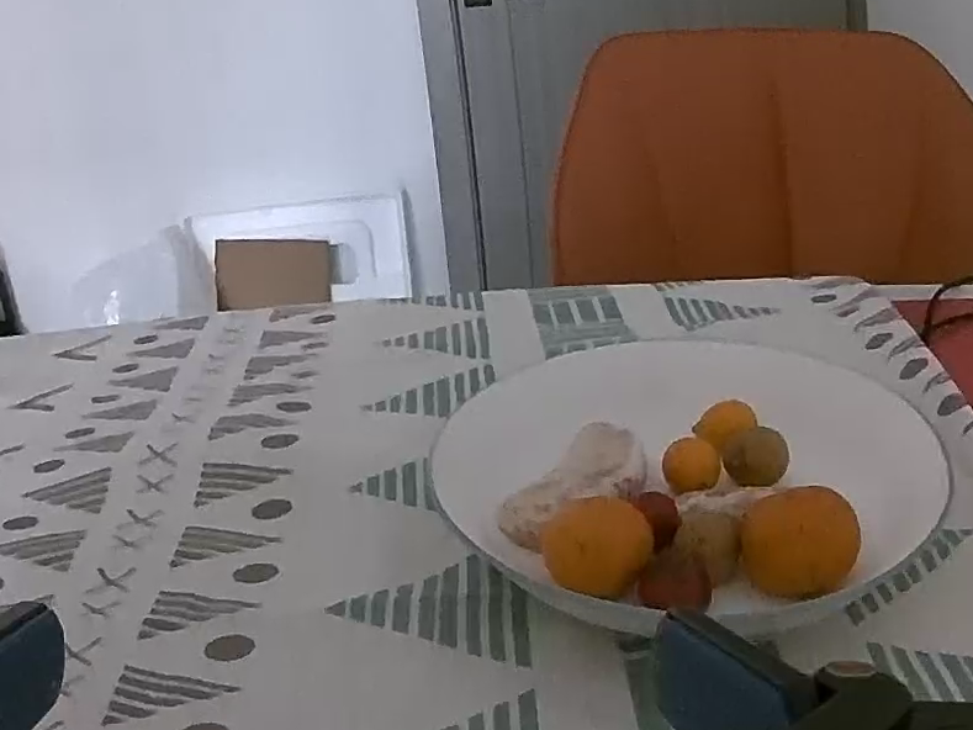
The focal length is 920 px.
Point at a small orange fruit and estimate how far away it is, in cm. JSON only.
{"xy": [596, 548], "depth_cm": 29.5}
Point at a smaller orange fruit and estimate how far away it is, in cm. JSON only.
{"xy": [692, 464], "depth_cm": 34.6}
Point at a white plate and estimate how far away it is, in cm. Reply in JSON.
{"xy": [850, 430], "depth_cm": 34.4}
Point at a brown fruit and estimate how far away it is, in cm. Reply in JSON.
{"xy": [760, 459], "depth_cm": 34.1}
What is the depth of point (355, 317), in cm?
60.1
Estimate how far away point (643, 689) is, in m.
0.272
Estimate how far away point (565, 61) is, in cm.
161.2
